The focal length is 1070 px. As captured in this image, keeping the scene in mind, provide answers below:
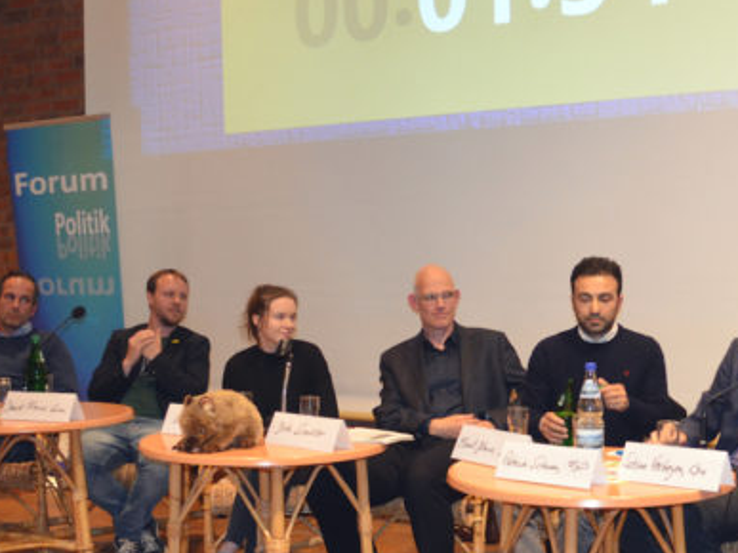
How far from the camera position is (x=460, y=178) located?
4489mm

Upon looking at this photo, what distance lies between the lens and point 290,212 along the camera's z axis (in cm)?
501

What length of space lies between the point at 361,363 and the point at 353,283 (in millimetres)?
363

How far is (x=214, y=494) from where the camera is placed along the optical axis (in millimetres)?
4037

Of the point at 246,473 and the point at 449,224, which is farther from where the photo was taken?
the point at 449,224

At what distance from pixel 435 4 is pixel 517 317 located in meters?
1.34

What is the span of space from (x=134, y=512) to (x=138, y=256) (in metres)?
1.78

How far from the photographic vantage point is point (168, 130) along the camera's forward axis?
543cm

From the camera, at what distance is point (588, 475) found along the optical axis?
93.9 inches

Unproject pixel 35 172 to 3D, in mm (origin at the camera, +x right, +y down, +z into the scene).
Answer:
(-1793, -556, 5851)

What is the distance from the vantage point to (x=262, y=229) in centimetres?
511

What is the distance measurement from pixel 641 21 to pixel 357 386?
6.52 feet

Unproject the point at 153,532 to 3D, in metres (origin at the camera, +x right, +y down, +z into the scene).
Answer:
(-0.86, 1.02, 4.25)

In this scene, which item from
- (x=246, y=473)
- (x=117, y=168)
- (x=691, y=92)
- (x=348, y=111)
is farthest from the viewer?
(x=117, y=168)

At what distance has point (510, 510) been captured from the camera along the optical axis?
2810 mm

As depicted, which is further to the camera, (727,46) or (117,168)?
(117,168)

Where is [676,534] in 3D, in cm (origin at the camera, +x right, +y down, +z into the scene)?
(74, 62, 255)

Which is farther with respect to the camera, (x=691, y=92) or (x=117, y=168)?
(x=117, y=168)

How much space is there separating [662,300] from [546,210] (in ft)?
1.96

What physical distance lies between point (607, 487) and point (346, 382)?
2.54 m

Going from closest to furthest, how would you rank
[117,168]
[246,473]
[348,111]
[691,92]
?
[246,473] < [691,92] < [348,111] < [117,168]

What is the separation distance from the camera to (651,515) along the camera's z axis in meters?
2.84

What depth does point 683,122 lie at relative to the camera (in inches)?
155
